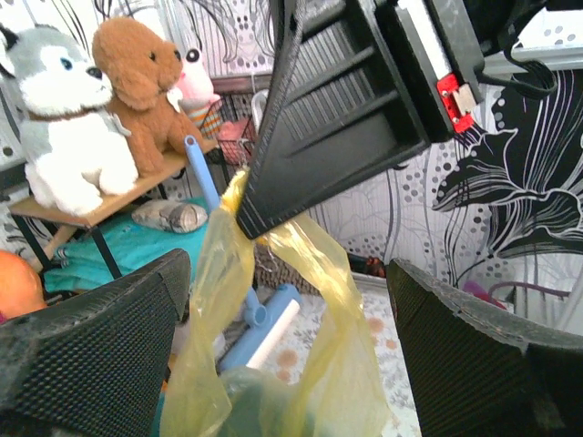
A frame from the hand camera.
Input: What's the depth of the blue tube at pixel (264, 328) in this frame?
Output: 26.7 in
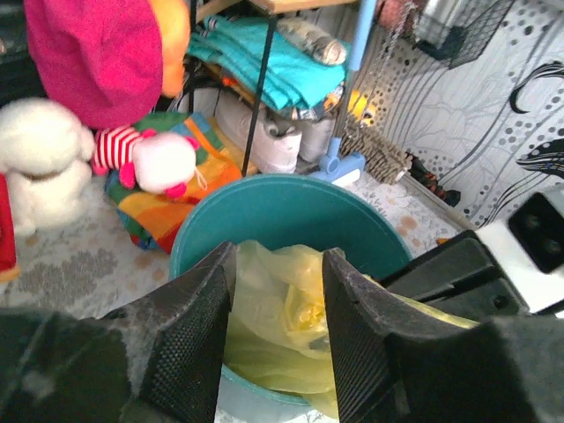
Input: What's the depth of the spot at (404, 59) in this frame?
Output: 34.1 in
